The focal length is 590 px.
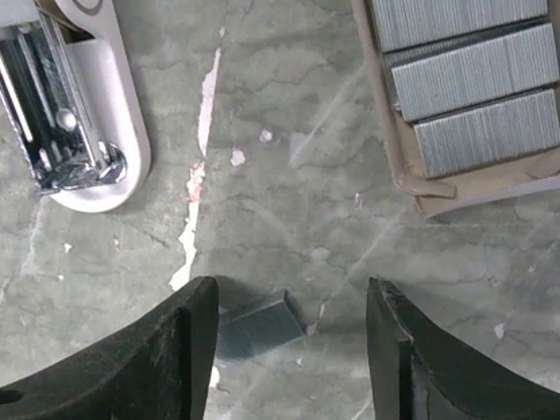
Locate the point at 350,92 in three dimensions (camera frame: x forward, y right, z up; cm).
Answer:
(13.4, 1.6, 2.7)

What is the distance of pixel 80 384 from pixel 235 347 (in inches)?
2.99

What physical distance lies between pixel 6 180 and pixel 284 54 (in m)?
0.077

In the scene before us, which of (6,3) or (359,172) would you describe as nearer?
(6,3)

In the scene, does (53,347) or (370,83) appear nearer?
(370,83)

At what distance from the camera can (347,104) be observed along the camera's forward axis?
0.443 feet

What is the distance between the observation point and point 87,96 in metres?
0.130

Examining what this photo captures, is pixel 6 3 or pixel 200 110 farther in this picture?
pixel 200 110

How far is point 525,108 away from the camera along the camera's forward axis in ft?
0.409

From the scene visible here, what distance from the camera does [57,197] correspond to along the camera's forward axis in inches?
5.57

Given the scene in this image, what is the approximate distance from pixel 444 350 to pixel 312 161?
0.061m

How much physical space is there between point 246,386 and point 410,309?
0.067 m

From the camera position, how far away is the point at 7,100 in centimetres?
12.5

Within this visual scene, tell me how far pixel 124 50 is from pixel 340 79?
0.162 ft

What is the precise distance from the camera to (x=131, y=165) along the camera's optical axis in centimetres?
13.6

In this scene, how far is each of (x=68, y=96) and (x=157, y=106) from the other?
0.83 inches

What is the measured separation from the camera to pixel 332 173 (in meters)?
0.141

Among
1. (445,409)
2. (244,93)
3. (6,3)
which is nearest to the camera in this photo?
(445,409)

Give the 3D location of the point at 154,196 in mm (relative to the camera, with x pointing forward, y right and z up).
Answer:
(148, -31, 3)

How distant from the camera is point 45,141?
0.425 ft

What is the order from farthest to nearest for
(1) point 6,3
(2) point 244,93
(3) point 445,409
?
(2) point 244,93
(1) point 6,3
(3) point 445,409

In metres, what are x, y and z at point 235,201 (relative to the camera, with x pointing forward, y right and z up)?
(0.147, -0.011, 0.002)

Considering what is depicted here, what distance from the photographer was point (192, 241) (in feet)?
0.497
